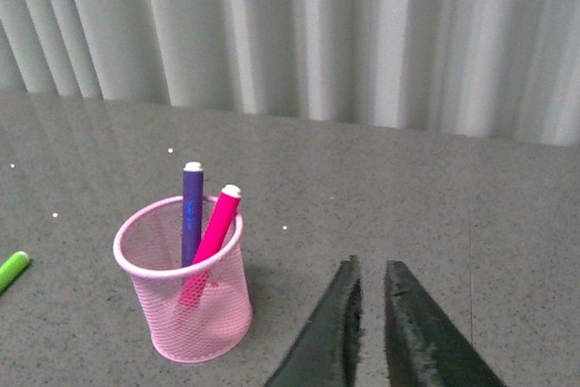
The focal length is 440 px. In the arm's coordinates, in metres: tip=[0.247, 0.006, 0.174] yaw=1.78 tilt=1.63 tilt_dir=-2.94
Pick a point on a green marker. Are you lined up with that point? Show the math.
Green marker: pixel (16, 265)
Where the gripper would land if lowered vertically: below the picture
Offset right in the picture ≈ -0.310 m
Offset up in the picture ≈ 0.242 m
Picture right, in the arm's axes = (cos(yaw), sin(yaw)) = (cos(1.78), sin(1.78)) = (-0.208, 0.978)
Picture up, in the arm's axes = (-sin(yaw), cos(yaw)) = (-0.978, -0.208)
Move = offset right × picture right + offset up × picture up = -0.310 × (-0.208, 0.978) + 0.242 × (-0.978, -0.208) = (-0.172, -0.354) m
Goal = tip + move = (0.247, 0.006) + (-0.172, -0.354) = (0.075, -0.348) m
Distance to move = √((-0.172)² + (-0.354)²) = 0.394 m
Lined up (within 0.02 m)? 0.394 ≥ 0.02, so no
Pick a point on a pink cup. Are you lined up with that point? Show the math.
Pink cup: pixel (196, 334)
Where the gripper would land if lowered vertically: below the picture
Offset right in the picture ≈ -0.116 m
Offset up in the picture ≈ 0.149 m
Picture right, in the arm's axes = (cos(yaw), sin(yaw)) = (cos(1.78), sin(1.78)) = (-0.208, 0.978)
Picture up, in the arm's axes = (-sin(yaw), cos(yaw)) = (-0.978, -0.208)
Move = offset right × picture right + offset up × picture up = -0.116 × (-0.208, 0.978) + 0.149 × (-0.978, -0.208) = (-0.122, -0.144) m
Goal = tip + move = (0.247, 0.006) + (-0.122, -0.144) = (0.125, -0.138) m
Distance to move = √((-0.122)² + (-0.144)²) = 0.189 m
Lined up (within 0.02 m)? 0.189 ≥ 0.02, so no
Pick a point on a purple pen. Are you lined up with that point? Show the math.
Purple pen: pixel (193, 175)
Where the gripper would land if lowered vertically: below the picture
Offset right in the picture ≈ -0.118 m
Offset up in the picture ≈ 0.214 m
Picture right, in the arm's axes = (cos(yaw), sin(yaw)) = (cos(1.78), sin(1.78)) = (-0.208, 0.978)
Picture up, in the arm's axes = (-sin(yaw), cos(yaw)) = (-0.978, -0.208)
Move = offset right × picture right + offset up × picture up = -0.118 × (-0.208, 0.978) + 0.214 × (-0.978, -0.208) = (-0.185, -0.160) m
Goal = tip + move = (0.247, 0.006) + (-0.185, -0.160) = (0.062, -0.154) m
Distance to move = √((-0.185)² + (-0.160)²) = 0.245 m
Lined up (within 0.02 m)? 0.245 ≥ 0.02, so no
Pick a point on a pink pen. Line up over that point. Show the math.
Pink pen: pixel (228, 202)
Where the gripper would land if lowered vertically: below the picture
Offset right in the picture ≈ -0.089 m
Offset up in the picture ≈ 0.192 m
Picture right, in the arm's axes = (cos(yaw), sin(yaw)) = (cos(1.78), sin(1.78)) = (-0.208, 0.978)
Picture up, in the arm's axes = (-sin(yaw), cos(yaw)) = (-0.978, -0.208)
Move = offset right × picture right + offset up × picture up = -0.089 × (-0.208, 0.978) + 0.192 × (-0.978, -0.208) = (-0.169, -0.127) m
Goal = tip + move = (0.247, 0.006) + (-0.169, -0.127) = (0.078, -0.121) m
Distance to move = √((-0.169)² + (-0.127)²) = 0.211 m
Lined up already (within 0.02 m)? 0.211 ≥ 0.02, so no
